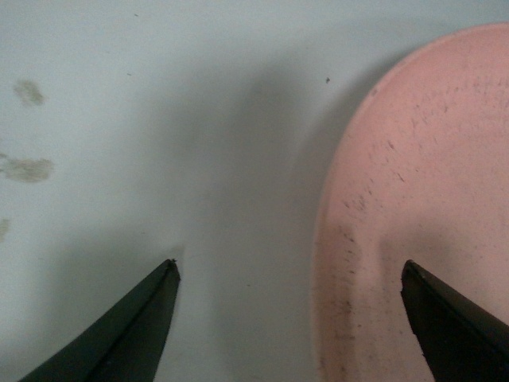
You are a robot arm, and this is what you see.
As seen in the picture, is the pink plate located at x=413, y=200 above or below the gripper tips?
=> In the picture, the pink plate located at x=413, y=200 is above the gripper tips.
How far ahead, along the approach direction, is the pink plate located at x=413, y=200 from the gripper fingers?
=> Around 0.032 m forward.
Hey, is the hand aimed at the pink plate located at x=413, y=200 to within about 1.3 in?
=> No
